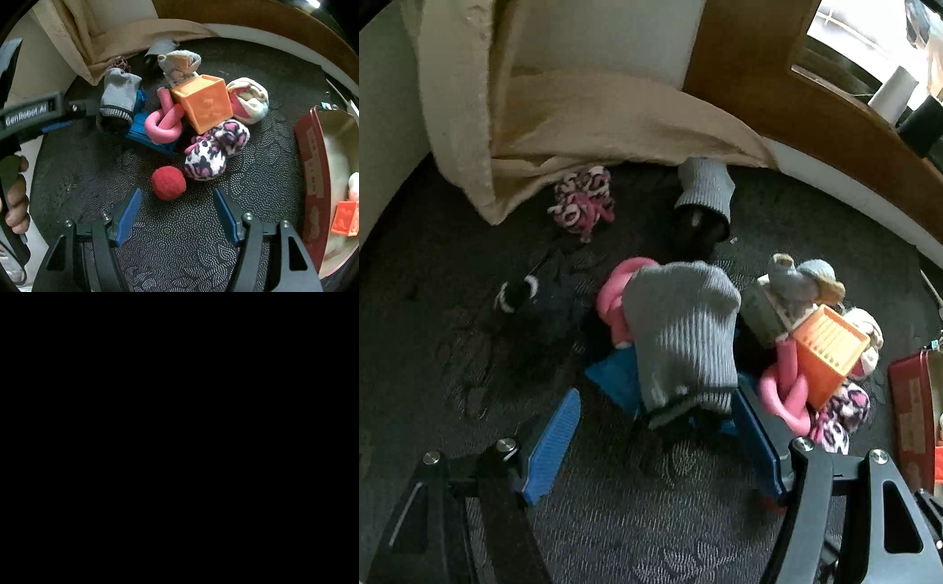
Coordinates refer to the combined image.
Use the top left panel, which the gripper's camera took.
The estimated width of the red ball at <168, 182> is 0.04m.
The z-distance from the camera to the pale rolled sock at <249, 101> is 0.15m.
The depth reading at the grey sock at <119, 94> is 0.16m.
